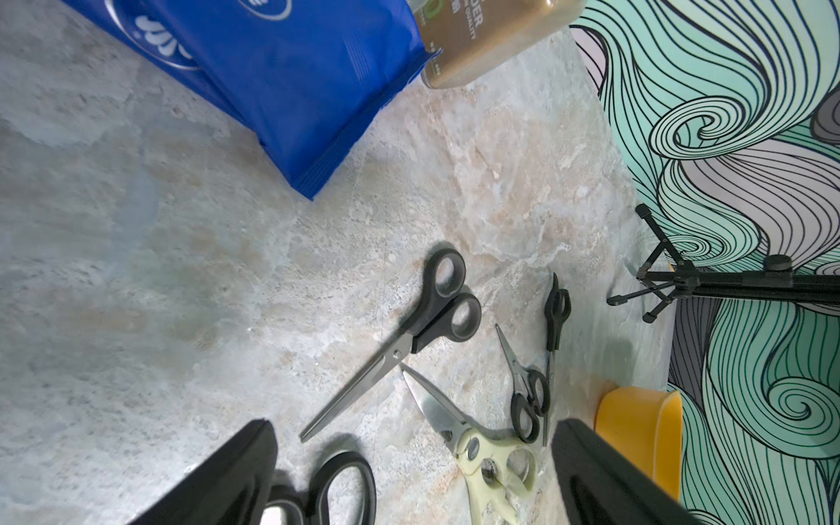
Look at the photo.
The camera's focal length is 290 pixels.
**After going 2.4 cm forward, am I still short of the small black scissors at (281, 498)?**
No.

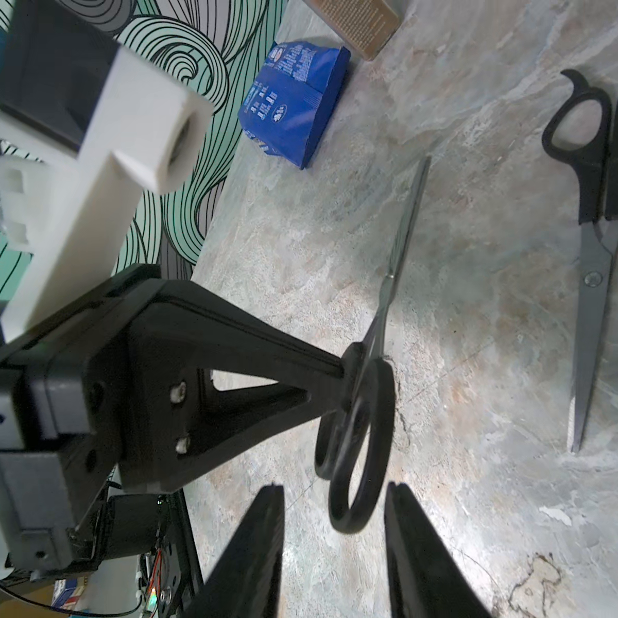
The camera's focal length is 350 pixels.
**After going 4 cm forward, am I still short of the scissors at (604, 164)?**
Yes.

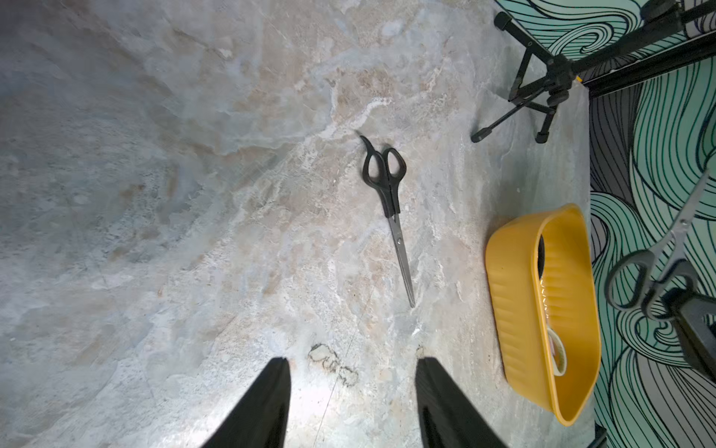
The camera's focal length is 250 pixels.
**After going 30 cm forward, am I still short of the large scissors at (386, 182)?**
No.

